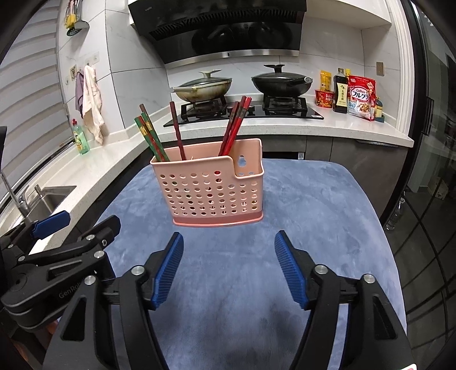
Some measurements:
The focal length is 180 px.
Of the bright red chopstick at column 171, row 103 and the cereal bag at column 361, row 88, the more remote from the camera is the cereal bag.
Of the pink perforated utensil basket and the black pan, the more remote from the camera is the black pan.
To fit around the pink perforated utensil basket, the fingers should spread 18 centimetres.
The direct distance between the bright red chopstick at column 171, row 103 and the pink perforated utensil basket at column 206, row 190 works out to 17 centimetres.
